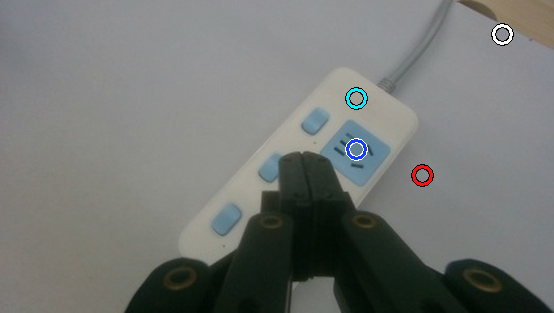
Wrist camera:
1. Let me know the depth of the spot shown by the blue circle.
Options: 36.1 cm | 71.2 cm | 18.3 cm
18.3 cm
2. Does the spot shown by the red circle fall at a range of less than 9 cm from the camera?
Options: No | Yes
No
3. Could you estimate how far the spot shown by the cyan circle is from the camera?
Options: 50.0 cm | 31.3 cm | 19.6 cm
19.6 cm
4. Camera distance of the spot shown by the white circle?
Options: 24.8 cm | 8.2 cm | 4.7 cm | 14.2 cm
24.8 cm
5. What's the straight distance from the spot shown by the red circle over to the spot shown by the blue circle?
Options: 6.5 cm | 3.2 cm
6.5 cm
